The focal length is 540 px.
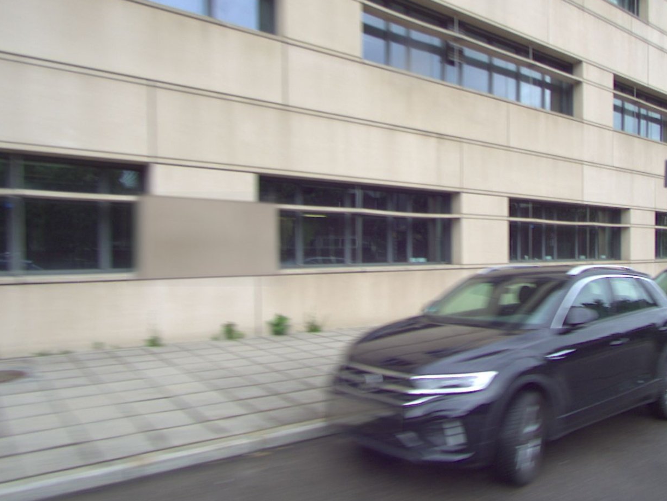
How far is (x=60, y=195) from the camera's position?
27.3 ft

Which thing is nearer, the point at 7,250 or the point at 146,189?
the point at 7,250

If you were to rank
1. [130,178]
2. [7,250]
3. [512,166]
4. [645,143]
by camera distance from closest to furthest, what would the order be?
[7,250]
[130,178]
[512,166]
[645,143]

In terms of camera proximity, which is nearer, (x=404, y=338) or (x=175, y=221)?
(x=404, y=338)

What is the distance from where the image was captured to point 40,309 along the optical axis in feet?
26.8

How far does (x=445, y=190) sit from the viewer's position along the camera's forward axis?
504 inches

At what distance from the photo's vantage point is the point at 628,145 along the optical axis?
1737 centimetres

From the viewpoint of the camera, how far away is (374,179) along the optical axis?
1150 cm

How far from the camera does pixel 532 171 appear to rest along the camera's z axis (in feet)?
47.6

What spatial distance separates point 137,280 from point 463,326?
5963 mm

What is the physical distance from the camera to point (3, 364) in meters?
7.82

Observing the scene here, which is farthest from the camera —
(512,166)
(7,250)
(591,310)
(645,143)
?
(645,143)

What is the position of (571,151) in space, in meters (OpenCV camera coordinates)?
(7.05, -2.82, 15.53)

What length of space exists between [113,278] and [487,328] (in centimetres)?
635

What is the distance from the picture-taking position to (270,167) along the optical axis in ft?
33.4

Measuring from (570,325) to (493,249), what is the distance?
979 cm

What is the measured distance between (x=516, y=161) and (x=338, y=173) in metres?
5.76

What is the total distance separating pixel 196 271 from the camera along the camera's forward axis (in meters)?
9.41

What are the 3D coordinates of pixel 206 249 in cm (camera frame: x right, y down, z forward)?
(-214, 0, 952)

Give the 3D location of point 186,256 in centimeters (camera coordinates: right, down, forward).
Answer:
(-243, 10, 932)

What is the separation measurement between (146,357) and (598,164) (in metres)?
14.3

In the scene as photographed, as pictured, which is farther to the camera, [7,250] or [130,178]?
[130,178]

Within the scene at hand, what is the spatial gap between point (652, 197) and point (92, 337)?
1809cm
